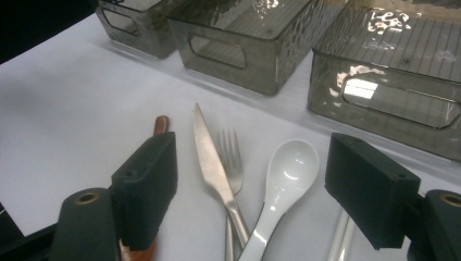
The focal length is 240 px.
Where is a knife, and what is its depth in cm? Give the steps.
Location: (213, 172)
Opposite edges: (206, 180), (224, 173)
Apparent size = sqrt((224 - 206)**2 + (180 - 173)**2) = 19 px
Physical size ~ 1.8 cm
Depth = focal length * physical size / apparent size = 240 * 1.8 / 19 = 22.7 cm
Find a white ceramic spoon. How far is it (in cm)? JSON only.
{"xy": [295, 162], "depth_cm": 21.2}
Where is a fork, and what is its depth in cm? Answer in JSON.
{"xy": [227, 143], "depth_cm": 25.2}
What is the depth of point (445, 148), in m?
0.198
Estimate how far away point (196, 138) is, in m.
0.239
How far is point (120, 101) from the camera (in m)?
0.320
